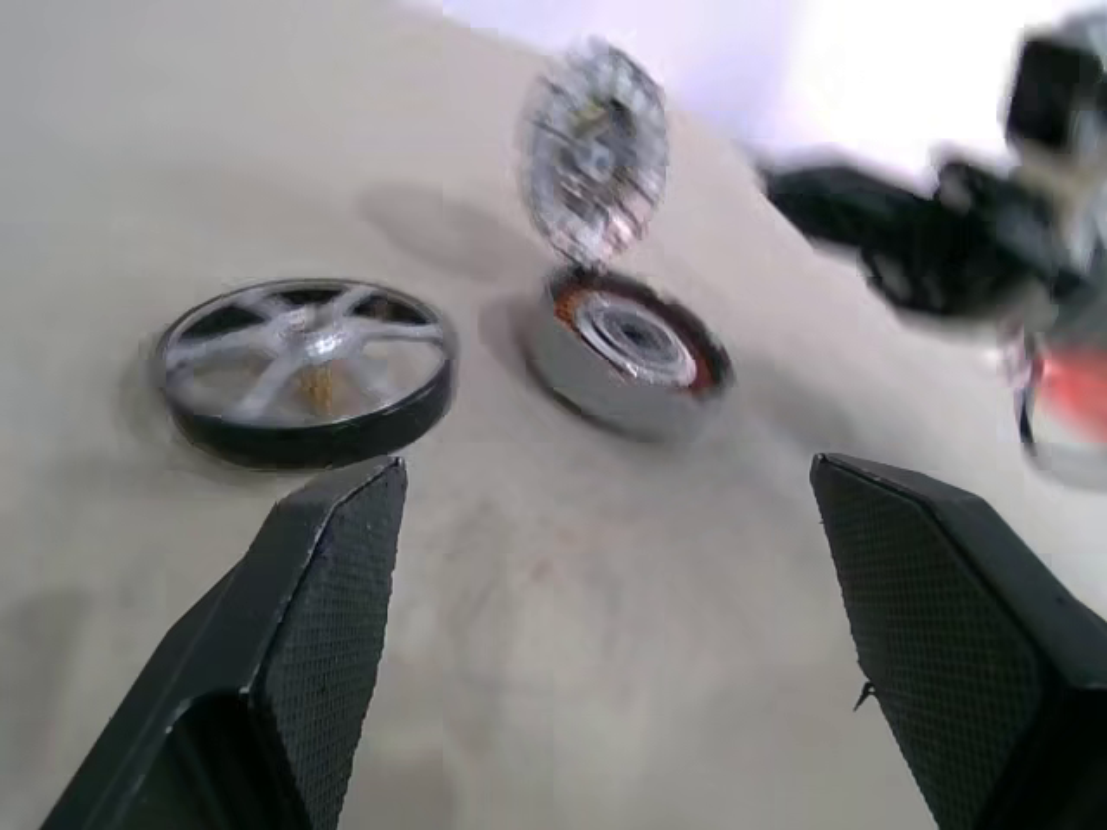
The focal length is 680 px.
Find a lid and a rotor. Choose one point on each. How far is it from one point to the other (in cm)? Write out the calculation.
Lid: pixel (595, 147), depth ≈ 29.1 cm
Rotor: pixel (308, 369), depth ≈ 19.3 cm
Offset across the image ≈ 13.3 cm
Depth offset = 29.1 - 19.3 = 9.8 cm
Straight-line distance = √(offset across the image² + depth offset²) = √(13.3² + 9.8²) = 16.5 cm
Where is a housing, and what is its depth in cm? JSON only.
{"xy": [628, 346], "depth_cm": 27.6}
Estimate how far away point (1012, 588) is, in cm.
6.4
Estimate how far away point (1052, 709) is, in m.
0.057
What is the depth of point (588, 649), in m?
0.187
